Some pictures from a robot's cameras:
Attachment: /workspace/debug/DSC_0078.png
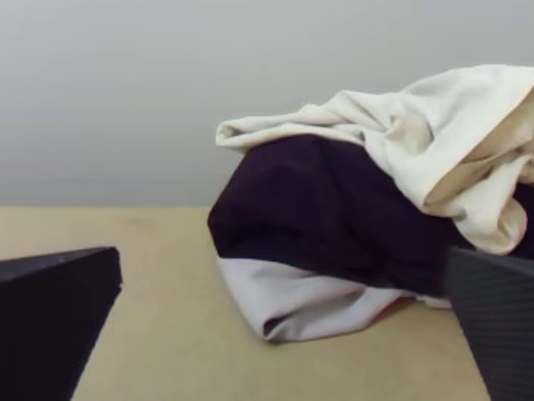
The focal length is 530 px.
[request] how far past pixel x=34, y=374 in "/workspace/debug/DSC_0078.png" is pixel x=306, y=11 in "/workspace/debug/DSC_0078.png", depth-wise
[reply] 550 mm.
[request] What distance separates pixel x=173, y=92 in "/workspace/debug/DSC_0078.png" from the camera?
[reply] 644 mm.
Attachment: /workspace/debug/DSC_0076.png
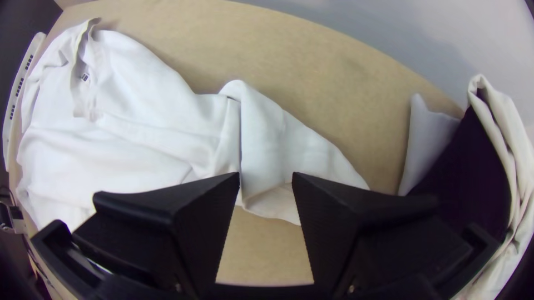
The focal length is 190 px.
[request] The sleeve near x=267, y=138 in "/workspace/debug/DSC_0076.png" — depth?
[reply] 127 mm.
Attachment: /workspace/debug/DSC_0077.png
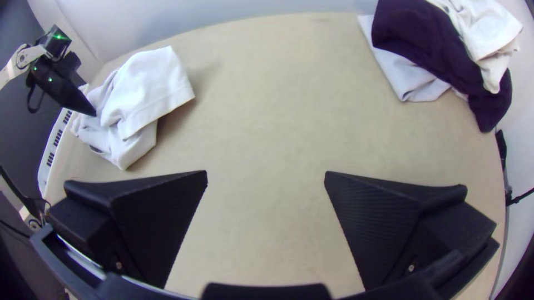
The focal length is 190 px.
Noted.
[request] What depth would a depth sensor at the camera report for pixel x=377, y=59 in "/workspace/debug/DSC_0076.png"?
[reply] 186 mm.
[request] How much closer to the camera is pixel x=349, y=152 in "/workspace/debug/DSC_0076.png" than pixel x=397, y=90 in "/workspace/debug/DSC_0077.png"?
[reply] 45 mm.
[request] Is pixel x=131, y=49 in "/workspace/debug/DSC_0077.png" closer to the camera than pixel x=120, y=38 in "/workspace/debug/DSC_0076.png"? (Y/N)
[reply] N.
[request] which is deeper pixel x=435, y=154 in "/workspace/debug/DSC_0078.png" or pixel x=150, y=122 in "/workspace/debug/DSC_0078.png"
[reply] Pixel x=150, y=122 in "/workspace/debug/DSC_0078.png".
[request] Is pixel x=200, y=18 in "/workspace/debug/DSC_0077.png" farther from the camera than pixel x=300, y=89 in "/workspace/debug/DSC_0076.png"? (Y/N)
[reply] Y.
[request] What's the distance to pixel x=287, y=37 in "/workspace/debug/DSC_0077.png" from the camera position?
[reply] 327 mm.
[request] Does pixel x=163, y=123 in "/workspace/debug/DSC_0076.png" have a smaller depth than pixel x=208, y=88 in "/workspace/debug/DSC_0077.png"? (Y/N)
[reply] Y.
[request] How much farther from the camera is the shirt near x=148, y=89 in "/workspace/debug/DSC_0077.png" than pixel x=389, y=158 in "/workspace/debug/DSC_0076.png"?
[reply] 92 mm.
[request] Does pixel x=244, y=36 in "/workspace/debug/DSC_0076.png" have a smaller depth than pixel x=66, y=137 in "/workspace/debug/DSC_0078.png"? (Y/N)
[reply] Y.
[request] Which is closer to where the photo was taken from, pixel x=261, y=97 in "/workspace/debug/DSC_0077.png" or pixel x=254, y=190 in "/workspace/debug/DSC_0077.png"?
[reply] Pixel x=254, y=190 in "/workspace/debug/DSC_0077.png".
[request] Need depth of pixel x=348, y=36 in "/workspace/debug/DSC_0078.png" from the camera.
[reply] 641 mm.
